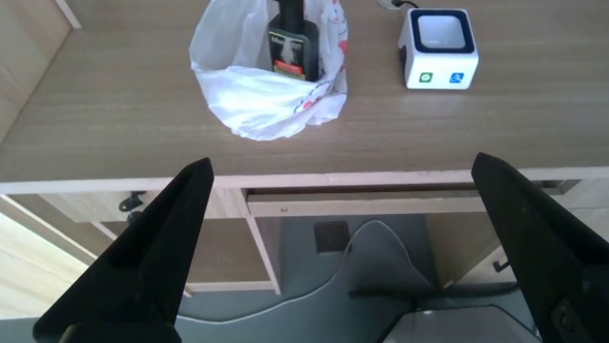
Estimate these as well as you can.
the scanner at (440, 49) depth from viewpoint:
48.5 cm
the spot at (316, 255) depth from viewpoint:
109.9 cm
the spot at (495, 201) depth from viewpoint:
11.3 cm
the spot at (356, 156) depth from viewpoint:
44.8 cm
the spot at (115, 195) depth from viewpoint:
48.3 cm
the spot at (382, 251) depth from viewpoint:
110.2 cm
